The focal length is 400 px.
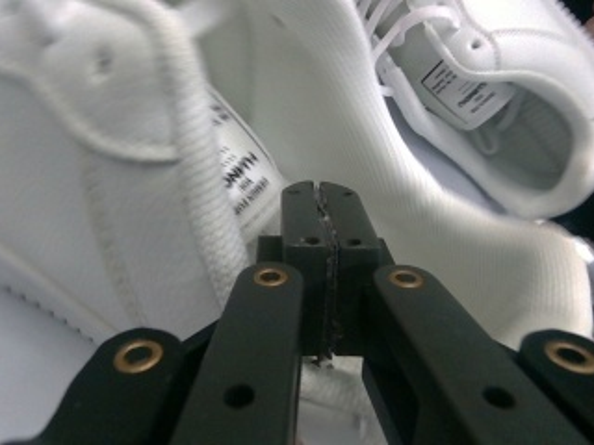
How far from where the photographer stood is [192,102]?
8.9 centimetres

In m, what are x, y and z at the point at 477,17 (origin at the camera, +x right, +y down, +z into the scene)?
(0.095, -0.108, 0.213)

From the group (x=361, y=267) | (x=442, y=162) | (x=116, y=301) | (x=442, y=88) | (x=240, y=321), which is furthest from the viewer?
(x=442, y=162)

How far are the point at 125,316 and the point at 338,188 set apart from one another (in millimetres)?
72

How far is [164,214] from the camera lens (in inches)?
3.73

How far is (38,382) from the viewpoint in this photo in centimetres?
13.5

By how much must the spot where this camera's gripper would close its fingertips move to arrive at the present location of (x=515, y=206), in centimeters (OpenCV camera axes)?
(12.7, -1.7, 13.6)

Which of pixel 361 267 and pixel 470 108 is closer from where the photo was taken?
pixel 361 267

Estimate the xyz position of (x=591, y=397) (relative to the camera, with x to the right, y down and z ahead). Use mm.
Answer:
(39, 23, 54)

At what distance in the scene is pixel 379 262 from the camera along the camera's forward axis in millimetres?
88

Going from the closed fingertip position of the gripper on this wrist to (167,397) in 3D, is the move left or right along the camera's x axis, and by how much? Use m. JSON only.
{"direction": "left", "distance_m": 0.025}

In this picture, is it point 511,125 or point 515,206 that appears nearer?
point 515,206

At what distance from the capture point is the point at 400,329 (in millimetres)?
66

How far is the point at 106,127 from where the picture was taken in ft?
0.348

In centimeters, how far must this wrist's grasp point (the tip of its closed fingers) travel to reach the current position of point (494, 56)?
16.3

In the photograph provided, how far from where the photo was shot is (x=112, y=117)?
0.106 meters

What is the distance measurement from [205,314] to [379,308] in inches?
1.88

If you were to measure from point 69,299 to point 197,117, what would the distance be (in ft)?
0.233

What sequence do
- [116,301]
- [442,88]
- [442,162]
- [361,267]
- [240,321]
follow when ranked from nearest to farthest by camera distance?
[240,321], [361,267], [116,301], [442,88], [442,162]

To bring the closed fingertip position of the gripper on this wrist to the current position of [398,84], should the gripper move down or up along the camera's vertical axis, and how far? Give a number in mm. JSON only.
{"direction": "up", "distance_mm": 92}

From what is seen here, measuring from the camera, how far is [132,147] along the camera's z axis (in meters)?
0.104

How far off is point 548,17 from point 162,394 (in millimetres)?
269

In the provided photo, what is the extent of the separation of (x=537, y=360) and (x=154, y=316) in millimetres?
88

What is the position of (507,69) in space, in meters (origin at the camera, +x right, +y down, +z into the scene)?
(0.109, -0.079, 0.208)

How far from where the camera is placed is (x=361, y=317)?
0.285ft

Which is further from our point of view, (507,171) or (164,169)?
(507,171)
